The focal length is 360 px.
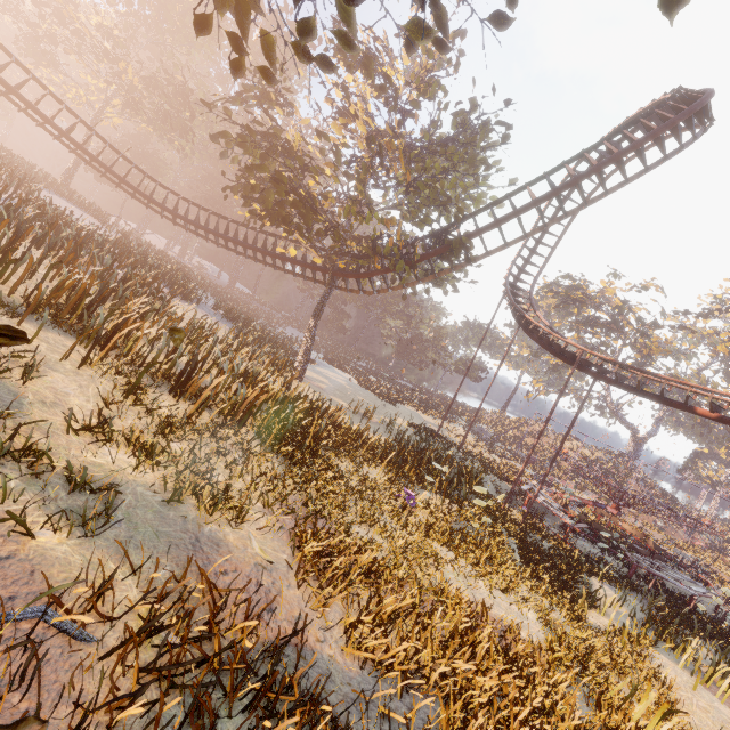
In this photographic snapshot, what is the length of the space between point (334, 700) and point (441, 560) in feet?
20.8

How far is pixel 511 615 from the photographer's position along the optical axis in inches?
298

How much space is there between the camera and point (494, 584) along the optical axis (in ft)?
30.2

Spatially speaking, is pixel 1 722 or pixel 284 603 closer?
pixel 1 722

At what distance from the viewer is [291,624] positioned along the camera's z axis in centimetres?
404

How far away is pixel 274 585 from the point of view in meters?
4.46

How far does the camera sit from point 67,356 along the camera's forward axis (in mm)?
6578

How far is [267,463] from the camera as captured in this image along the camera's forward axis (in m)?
8.01

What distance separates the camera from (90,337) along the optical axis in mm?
7547

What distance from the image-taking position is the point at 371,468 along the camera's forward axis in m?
14.5

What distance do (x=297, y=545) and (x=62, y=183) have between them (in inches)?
1920

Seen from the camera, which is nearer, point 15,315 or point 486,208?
point 15,315

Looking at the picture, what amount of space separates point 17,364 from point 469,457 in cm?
2502

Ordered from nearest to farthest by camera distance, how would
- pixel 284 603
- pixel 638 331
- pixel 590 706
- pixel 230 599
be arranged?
pixel 230 599, pixel 284 603, pixel 590 706, pixel 638 331

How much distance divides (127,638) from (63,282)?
8.42 meters

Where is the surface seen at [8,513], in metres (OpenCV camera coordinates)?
(-2.94, 1.23, 3.01)

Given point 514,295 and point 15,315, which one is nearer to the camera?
point 15,315

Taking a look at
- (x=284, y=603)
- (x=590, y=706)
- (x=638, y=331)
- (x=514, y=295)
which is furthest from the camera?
(x=638, y=331)

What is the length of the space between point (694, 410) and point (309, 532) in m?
17.9

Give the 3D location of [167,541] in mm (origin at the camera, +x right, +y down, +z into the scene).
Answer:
(-2207, 1965, 4070)

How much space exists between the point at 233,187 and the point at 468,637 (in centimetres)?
2451

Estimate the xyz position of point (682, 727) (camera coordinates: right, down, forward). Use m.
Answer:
(8.04, 9.16, 9.23)

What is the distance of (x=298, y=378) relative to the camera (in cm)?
2278
